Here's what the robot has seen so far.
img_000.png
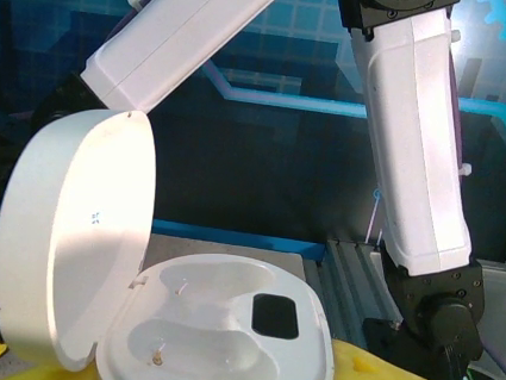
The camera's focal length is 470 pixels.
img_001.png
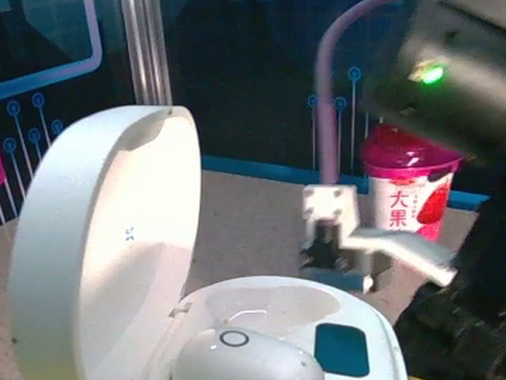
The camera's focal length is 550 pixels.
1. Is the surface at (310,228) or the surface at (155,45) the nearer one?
The surface at (310,228)
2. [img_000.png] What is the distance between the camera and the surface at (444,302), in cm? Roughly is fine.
Roughly 37 centimetres
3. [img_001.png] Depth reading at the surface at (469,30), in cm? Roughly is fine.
Roughly 20 centimetres
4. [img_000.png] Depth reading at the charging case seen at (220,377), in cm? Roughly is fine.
Roughly 7 centimetres
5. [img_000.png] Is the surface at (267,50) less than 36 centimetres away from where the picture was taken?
No
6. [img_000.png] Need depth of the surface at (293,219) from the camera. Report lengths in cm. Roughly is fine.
Roughly 74 centimetres
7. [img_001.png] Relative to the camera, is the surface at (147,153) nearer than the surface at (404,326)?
Yes
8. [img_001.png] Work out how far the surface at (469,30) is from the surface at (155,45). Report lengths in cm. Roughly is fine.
Roughly 65 centimetres
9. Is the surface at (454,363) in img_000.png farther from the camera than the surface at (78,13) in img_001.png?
No
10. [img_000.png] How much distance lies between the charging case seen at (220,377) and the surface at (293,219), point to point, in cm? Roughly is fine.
Roughly 67 centimetres
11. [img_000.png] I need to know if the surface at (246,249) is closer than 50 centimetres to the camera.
No
